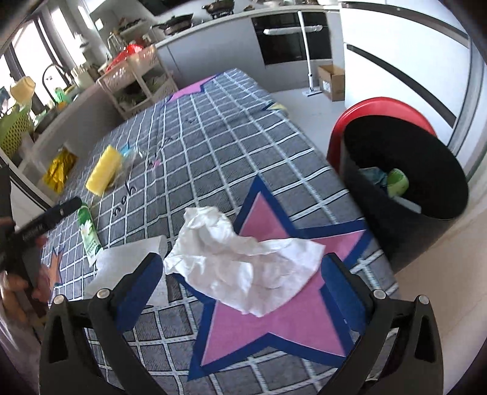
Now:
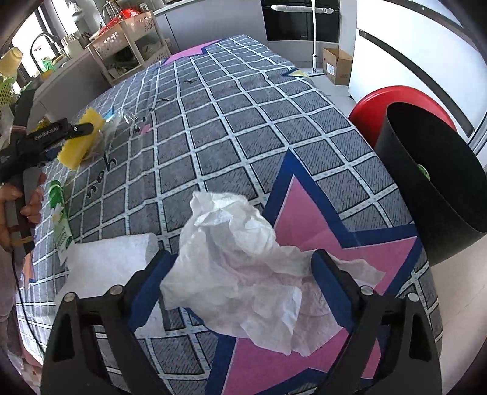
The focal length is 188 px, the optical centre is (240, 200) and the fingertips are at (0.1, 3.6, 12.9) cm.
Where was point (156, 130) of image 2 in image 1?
[165, 164]
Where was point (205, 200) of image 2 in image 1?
[192, 212]
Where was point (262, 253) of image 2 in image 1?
[226, 241]
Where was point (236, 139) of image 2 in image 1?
[221, 170]
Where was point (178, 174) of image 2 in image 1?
[181, 197]
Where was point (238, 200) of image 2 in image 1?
[213, 209]
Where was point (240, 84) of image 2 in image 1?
[227, 123]
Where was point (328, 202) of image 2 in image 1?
[282, 209]
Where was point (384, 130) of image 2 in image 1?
[342, 144]
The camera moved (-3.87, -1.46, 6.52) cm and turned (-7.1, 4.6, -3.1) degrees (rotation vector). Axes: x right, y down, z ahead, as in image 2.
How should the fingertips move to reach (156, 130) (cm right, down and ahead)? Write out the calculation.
In image 1: (165, 164)
Lens distortion: too large to triangulate
Depth: about 21.5 cm
Right of the camera: about -10.9 cm
Down from the camera: about -9.1 cm
Offset = (right, down, depth) - fingertips = (-10.9, -9.1, 21.5) - (0.1, 3.6, 12.9) = (-11.0, -12.7, 8.6) cm
Would the fingertips close on that exact spot? no
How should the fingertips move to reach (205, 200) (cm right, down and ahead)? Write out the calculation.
In image 1: (192, 212)
Lens distortion: small
Without the rotation = (192, 212) rotated by (7.1, -4.6, 3.1) degrees = (176, 186)
Shift in x = 176 - 205 = -29 px
Pixels from centre = 176 - 240 = -64 px
Depth = (focal length * move right - pixels from centre * move ahead) / shift = (188 * (-3.87) - (-64) * 6.52) / (-29) = (-727.56 - (-417.28)) / (-29) = -310.28 / (-29) = 10.7 cm
Right of the camera = (x - centre x) * depth / focal length = (205 - 240) * 10.7 / 188 = -2.0 cm
Down from the camera = (y - centre y) * depth / focal length = (200 - 200) * 10.7 / 188 = 0.0 cm
Offset = (right, down, depth) - fingertips = (-2.0, 0.0, 10.7) - (0.1, 3.6, 12.9) = (-2.1, -3.6, -2.2) cm
Would the fingertips close on that exact spot? no
